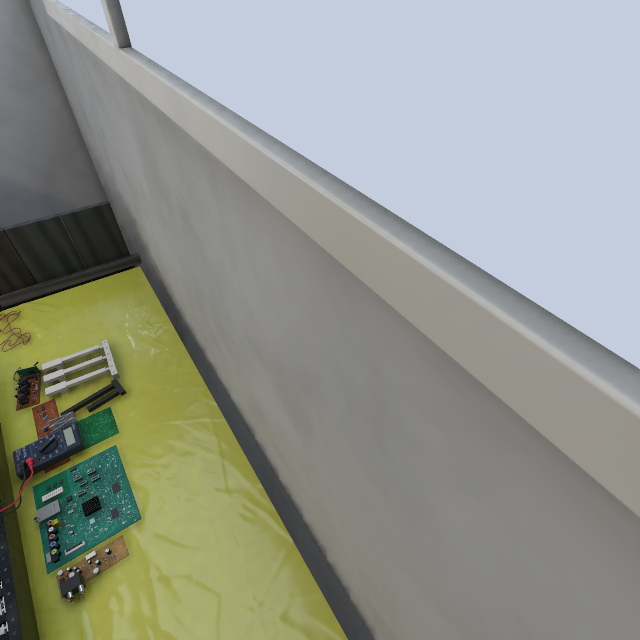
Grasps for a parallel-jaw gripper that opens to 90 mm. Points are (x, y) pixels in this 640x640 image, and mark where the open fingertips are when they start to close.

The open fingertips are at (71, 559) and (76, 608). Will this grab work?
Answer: Yes

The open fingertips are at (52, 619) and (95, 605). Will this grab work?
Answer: No

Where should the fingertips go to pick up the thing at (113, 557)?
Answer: [[73, 556], [82, 606]]

